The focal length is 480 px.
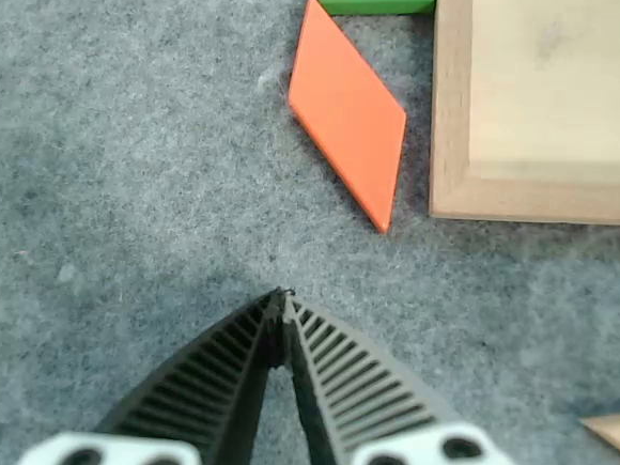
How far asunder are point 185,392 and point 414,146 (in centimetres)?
9.2

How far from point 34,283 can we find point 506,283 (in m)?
0.142

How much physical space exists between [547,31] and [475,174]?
4.7 centimetres

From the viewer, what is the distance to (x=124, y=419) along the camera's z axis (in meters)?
0.081

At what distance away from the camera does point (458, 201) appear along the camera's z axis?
0.129 m

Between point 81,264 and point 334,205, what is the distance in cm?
8.1

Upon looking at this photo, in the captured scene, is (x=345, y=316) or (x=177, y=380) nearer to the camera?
(x=177, y=380)

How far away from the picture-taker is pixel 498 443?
126 mm

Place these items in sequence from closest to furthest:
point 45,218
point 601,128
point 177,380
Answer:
point 177,380, point 601,128, point 45,218

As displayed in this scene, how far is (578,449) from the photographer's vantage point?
0.402 feet

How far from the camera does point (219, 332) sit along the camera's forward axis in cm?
10.7

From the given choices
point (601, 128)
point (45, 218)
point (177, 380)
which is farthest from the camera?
point (45, 218)

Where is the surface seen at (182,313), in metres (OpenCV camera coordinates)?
(-0.038, 0.024, 0.145)

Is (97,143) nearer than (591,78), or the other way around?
(591,78)

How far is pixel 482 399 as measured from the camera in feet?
0.420

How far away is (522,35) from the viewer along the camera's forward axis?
0.139 m

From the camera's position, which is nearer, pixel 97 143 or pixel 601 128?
pixel 601 128

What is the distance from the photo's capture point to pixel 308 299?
0.454 ft

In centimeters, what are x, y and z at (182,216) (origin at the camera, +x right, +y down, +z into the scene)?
(-3.9, -0.5, 14.9)

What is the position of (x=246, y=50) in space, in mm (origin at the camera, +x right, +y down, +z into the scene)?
(-20, -58, 154)

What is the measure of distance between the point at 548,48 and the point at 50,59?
6.27 inches

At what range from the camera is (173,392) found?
89 mm

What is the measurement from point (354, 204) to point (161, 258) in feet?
0.200
